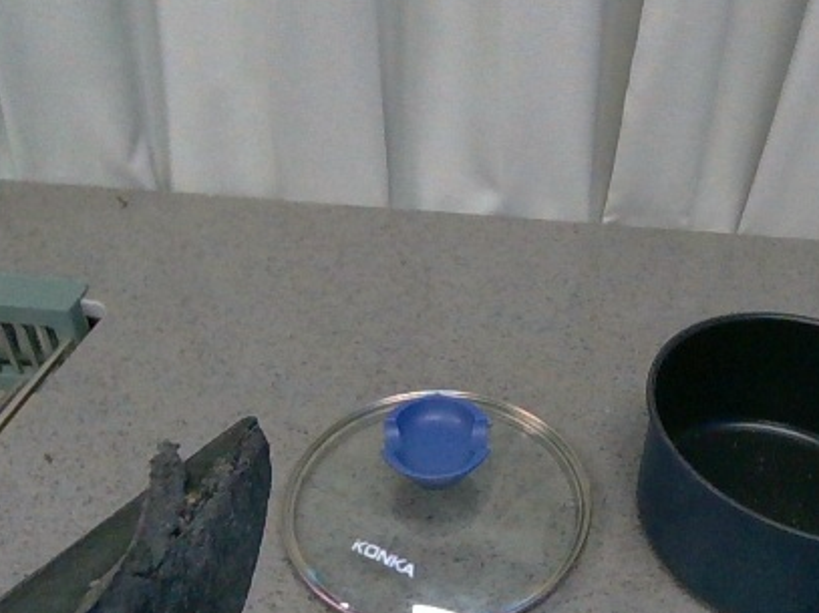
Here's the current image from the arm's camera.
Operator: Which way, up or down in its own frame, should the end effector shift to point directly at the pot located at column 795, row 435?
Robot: down
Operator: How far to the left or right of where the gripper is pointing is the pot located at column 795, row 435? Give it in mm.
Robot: right by 160 millimetres
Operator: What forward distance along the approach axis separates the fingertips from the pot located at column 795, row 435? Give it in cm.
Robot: 31.3 centimetres
